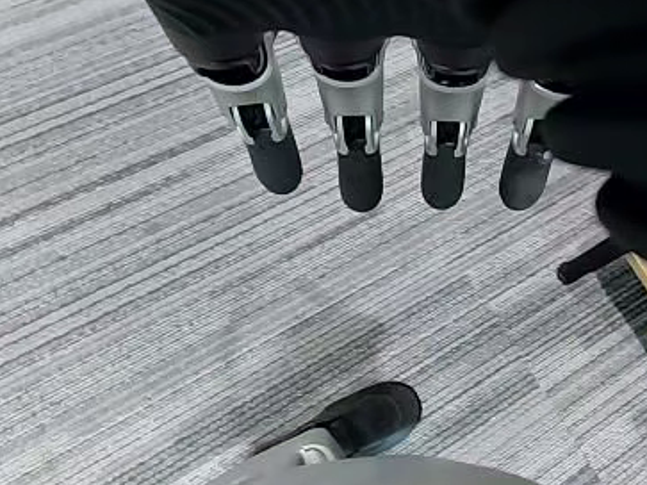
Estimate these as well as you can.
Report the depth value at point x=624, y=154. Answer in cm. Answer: 5.8 centimeters.
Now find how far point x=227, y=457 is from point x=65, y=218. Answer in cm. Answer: 27.2 centimeters.
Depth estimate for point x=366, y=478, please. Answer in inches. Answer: 5.9 inches.
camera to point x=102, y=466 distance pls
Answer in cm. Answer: 49.0 centimeters.
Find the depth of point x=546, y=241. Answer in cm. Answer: 60.6 centimeters.
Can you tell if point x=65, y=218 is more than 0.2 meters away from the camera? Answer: Yes.
